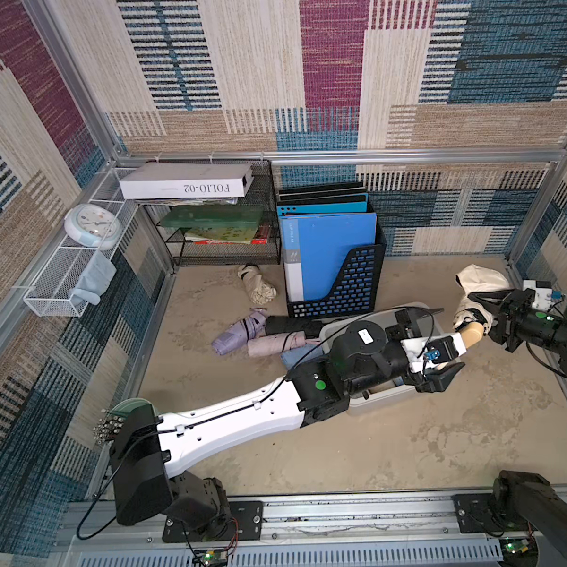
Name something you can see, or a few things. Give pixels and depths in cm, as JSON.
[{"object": "teal file folder", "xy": [356, 202], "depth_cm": 95.6}, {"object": "white FOLIO-02 box", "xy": [236, 179], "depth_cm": 80.6}, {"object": "red and green book", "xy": [260, 235], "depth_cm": 103.5}, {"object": "black wire shelf rack", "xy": [245, 230], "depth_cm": 104.0}, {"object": "white round clock", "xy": [96, 227], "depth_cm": 76.6}, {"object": "green book on shelf", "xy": [186, 217], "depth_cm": 99.4}]
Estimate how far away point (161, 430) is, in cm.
42.8
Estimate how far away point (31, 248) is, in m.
0.693
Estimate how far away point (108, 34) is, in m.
0.746
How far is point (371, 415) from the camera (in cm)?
89.3
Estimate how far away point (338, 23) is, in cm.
73.2
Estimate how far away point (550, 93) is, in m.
0.857
